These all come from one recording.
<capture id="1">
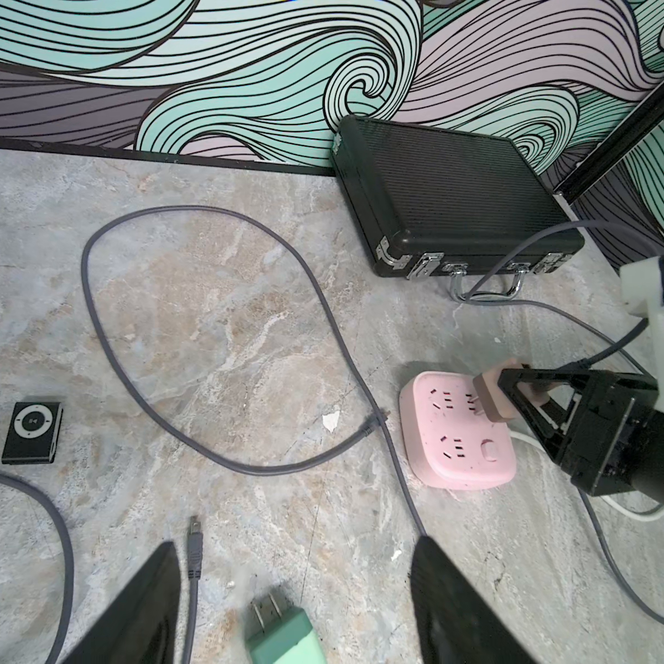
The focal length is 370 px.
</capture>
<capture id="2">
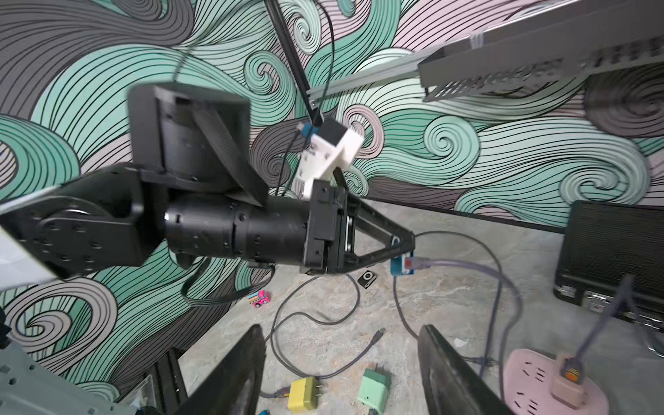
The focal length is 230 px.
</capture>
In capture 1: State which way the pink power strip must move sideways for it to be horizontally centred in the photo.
left

